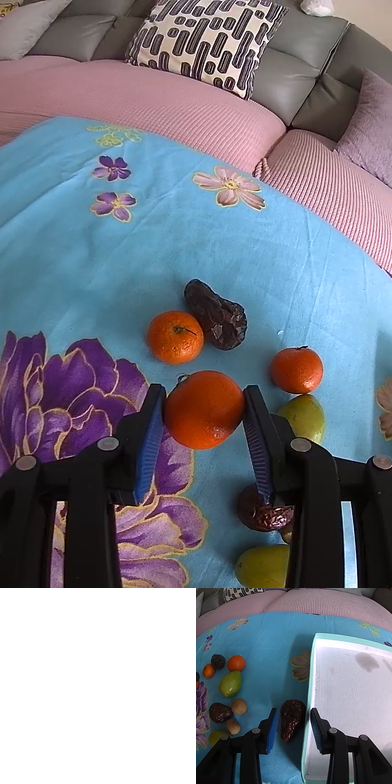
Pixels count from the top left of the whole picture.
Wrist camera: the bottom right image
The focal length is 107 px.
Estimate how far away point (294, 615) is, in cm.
27.4
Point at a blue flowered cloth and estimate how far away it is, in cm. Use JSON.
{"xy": [262, 648], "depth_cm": 22.1}
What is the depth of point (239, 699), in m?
0.148
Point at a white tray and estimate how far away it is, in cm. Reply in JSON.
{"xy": [309, 702], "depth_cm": 12.7}
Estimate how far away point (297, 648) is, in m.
0.210
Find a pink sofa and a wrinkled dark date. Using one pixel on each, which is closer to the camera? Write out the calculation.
Pink sofa: pixel (311, 604), depth ≈ 32.6 cm
Wrinkled dark date: pixel (292, 719), depth ≈ 11.7 cm
Compare the depths: 11.7 < 32.6
Closer: wrinkled dark date
